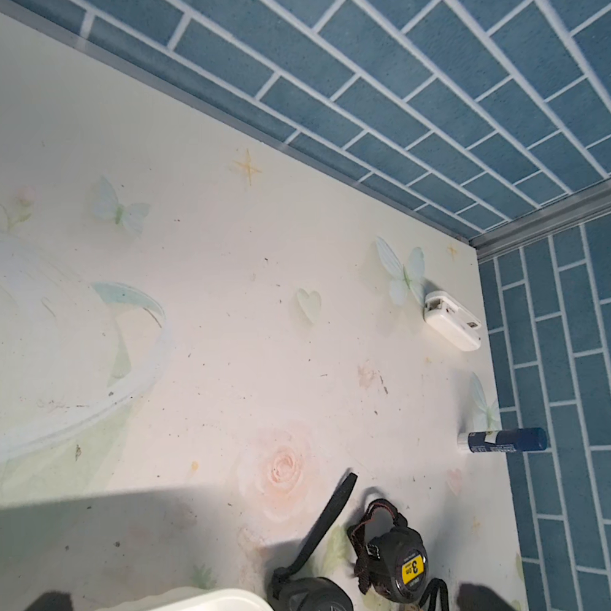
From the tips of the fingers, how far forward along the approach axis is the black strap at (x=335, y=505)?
Close to 23 centimeters.
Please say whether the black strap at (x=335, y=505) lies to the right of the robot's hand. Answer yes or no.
yes
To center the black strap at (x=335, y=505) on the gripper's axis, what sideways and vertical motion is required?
Shift 7 centimeters right and 20 centimeters down.
